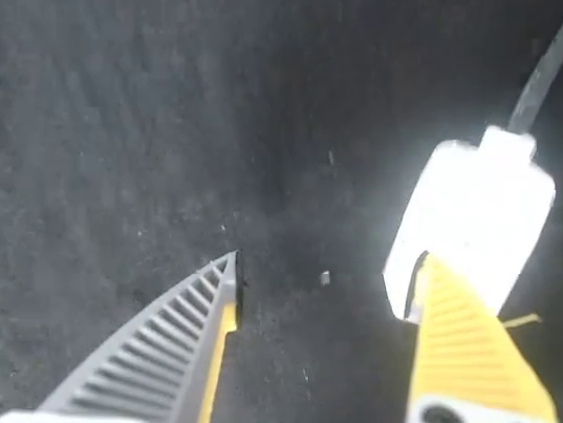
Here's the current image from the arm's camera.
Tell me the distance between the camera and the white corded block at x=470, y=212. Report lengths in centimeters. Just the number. 12.7
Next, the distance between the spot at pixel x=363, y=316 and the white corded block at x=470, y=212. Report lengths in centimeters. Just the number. 5.2
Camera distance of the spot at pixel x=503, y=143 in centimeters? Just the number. 12.4
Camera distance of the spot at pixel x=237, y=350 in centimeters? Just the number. 16.3
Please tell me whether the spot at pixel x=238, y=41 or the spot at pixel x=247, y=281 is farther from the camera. spot at pixel x=247, y=281
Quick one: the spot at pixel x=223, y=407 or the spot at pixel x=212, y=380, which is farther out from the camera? spot at pixel x=223, y=407
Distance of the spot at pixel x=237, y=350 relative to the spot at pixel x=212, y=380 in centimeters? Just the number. 6.7
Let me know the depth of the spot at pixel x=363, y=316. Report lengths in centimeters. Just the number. 15.9
